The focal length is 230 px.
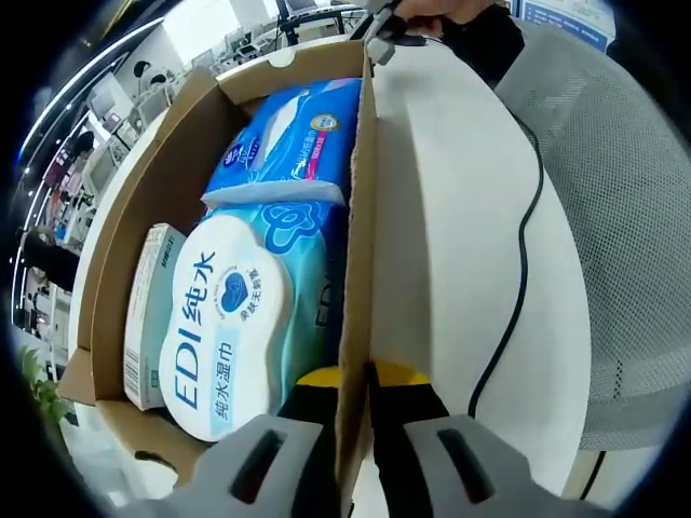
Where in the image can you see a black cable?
(525, 270)

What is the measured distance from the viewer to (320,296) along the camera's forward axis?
94mm

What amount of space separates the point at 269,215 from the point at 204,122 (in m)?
0.14

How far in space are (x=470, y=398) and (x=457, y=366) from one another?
22 mm

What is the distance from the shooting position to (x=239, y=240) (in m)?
0.09

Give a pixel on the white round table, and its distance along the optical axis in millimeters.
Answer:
(455, 217), 145 millimeters

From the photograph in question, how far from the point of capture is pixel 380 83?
233mm

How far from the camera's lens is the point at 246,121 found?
7.39 inches

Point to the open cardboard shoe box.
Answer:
(360, 217)

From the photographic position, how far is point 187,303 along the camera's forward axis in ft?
0.27

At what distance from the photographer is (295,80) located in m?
0.15

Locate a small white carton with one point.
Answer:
[147,313]

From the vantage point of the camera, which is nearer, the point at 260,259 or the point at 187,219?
the point at 260,259

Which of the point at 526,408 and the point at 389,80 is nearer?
the point at 526,408

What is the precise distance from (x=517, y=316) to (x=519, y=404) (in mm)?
57

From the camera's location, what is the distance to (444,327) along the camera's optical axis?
120 millimetres

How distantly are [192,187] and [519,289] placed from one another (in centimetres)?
25.3

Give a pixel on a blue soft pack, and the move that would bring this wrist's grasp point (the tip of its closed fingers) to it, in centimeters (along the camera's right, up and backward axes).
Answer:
[297, 135], offset (-3.3, 12.5, 0.9)

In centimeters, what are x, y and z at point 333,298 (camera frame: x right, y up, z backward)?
(-1.1, -1.6, -10.2)

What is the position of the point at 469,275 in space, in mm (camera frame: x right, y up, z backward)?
(68, -8, -129)

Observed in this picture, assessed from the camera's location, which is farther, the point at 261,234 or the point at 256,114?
the point at 256,114

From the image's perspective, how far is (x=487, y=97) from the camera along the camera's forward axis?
0.672ft
